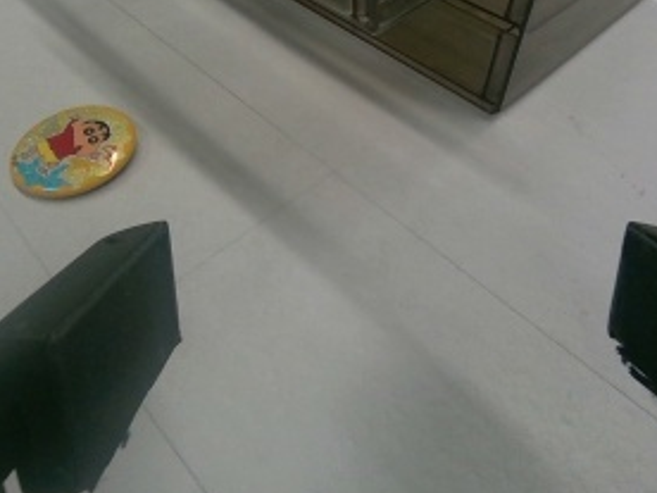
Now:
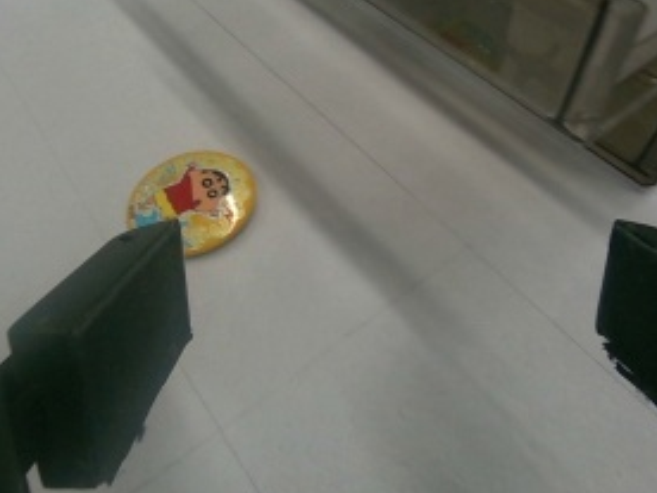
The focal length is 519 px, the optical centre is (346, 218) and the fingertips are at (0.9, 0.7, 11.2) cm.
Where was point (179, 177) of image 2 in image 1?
[62, 128]
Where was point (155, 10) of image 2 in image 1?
out of view
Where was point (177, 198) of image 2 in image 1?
[60, 146]
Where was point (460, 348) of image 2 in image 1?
[324, 255]
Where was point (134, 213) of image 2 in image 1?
[17, 161]
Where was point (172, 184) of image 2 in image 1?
[55, 134]
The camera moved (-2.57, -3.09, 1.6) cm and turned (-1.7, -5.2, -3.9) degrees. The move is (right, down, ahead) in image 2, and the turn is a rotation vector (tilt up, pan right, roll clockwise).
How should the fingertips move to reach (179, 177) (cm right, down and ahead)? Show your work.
Match in image 1: (62, 128)
Lens distortion: small
Without the rotation = (62, 128) rotated by (1.7, 5.2, 3.9) degrees = (126, 99)
Parallax in y = 99 - 177 = -78 px
Pixels from centre = 99 - 218 = -119 px
Depth = (focal length * move down - pixels from centre * move ahead) / parallax = (519 * (-3.09) - (-119) * 1.6) / (-78) = (-1603.71 - (-190.4)) / (-78) = -1413.31 / (-78) = 18.1 cm
Right of the camera = (x - centre x) * depth / focal length = (179 - 346) * 18.1 / 519 = -5.8 cm
Down from the camera = (y - centre y) * depth / focal length = (177 - 218) * 18.1 / 519 = -1.4 cm
From the fingertips = (right, down, depth) - fingertips = (-5.8, -1.4, 18.1) - (0.9, 0.7, 11.2) = (-6.7, -2.1, 6.9) cm
If I closed now, would that point be between the fingertips? no
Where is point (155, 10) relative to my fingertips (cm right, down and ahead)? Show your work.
Match in image 1: out of view, so can't triangulate
Estimated depth ≈ 25.2 cm
Right of the camera = (x - centre x) * depth / focal length = (155 - 346) * 25.2 / 519 = -9.3 cm
Down from the camera = (y - centre y) * depth / focal length = (10 - 218) * 25.2 / 519 = -10.1 cm
From the fingertips = (right, down, depth) - fingertips = (-9.3, -10.1, 25.2) - (0.9, 0.7, 11.2) = (-10.2, -10.8, 14.0) cm
If I closed now, would that point be between the fingertips? no
